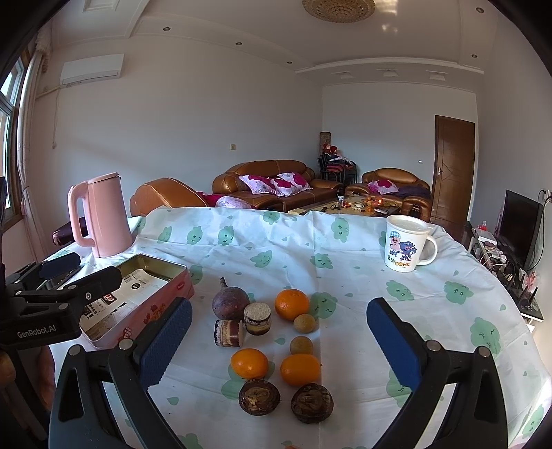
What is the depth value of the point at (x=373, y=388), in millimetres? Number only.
165
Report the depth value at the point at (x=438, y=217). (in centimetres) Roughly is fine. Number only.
332
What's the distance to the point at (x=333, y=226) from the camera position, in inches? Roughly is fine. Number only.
20
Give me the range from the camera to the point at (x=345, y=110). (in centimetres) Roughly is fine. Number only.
397
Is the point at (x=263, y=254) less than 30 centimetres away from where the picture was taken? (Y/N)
N
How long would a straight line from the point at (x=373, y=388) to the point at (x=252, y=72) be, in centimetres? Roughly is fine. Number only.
394
